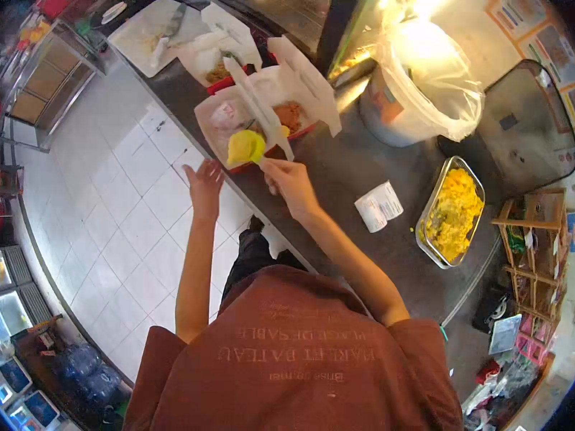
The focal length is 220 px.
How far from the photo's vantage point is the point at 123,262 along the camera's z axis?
3.439ft

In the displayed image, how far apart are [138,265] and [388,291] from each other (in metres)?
1.29

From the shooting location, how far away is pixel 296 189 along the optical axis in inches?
13.35

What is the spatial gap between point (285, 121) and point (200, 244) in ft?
1.06

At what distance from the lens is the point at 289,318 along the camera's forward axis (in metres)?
0.25

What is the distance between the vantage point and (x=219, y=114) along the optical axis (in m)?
0.45

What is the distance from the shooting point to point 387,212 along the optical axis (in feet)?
1.57

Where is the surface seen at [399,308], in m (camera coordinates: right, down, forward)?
(0.188, 0.155, 0.314)

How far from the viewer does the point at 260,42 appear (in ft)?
1.36

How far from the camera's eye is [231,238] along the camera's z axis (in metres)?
1.19

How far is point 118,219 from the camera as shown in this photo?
1.06 meters

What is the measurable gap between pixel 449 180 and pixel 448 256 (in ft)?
0.72

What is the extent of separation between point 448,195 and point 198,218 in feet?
2.05

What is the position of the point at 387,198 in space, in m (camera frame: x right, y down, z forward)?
(0.231, -0.038, 0.476)

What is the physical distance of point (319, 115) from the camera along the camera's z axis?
452 mm

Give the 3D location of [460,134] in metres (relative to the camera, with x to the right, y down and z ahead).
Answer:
(0.330, -0.152, 0.303)

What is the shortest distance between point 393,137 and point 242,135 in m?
0.36

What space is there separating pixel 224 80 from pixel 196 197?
11.04 inches
